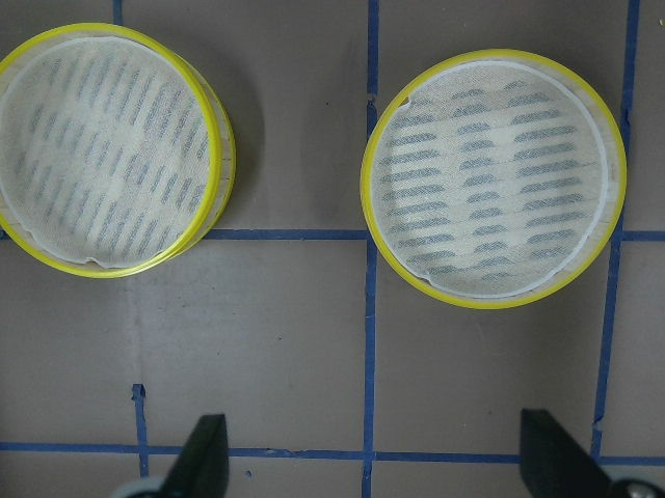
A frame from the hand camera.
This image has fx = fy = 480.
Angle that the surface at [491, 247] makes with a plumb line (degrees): 88
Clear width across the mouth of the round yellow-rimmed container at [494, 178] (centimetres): 21.2
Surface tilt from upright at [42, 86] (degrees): 66
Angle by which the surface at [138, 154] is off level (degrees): 1
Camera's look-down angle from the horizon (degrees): 81
